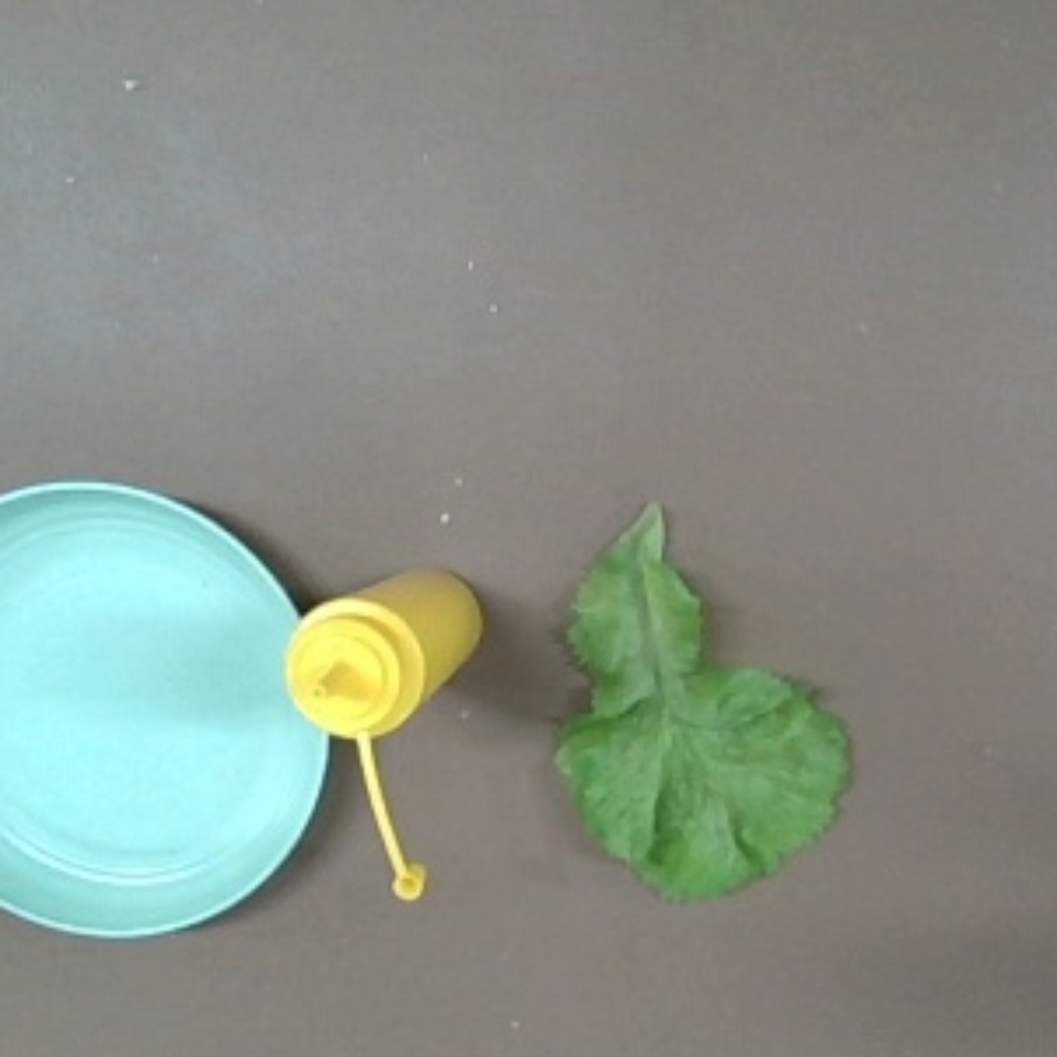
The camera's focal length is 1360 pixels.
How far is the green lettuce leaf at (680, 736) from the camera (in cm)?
60.2
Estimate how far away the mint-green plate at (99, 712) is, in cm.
58.6
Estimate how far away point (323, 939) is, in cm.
62.1
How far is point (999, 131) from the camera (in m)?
0.55
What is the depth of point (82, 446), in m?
0.58
